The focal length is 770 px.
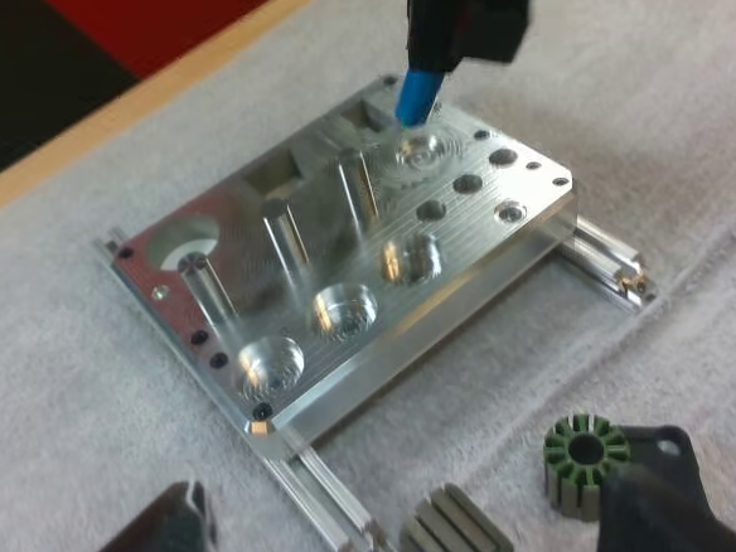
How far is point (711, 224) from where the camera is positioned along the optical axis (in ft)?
1.567

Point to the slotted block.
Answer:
[461,536]

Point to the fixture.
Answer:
(361,280)

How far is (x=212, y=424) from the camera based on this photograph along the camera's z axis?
1.485 ft

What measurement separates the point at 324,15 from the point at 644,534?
0.689m

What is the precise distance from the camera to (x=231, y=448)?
44.0 cm

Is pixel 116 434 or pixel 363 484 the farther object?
pixel 116 434

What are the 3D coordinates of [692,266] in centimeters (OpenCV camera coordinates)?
(19.4, -0.6, 46.0)

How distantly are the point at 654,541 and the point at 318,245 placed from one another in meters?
0.379

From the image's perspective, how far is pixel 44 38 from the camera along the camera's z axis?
91.8 centimetres

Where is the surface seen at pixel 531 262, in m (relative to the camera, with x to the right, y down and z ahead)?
(0.097, -0.008, 0.456)

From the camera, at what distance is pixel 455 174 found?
0.469 m

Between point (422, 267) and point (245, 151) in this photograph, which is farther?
point (245, 151)

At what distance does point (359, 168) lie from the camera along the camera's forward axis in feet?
1.431

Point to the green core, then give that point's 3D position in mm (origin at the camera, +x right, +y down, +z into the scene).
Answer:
[586, 460], at (103, 87, 362)

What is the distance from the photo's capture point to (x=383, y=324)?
0.409 metres

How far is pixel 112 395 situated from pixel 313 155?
0.652 ft

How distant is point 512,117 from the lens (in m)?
0.577

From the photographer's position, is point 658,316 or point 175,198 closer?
point 658,316

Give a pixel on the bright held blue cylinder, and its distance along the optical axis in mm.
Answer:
[417, 96], 329 mm

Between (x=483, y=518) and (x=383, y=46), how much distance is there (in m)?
0.443
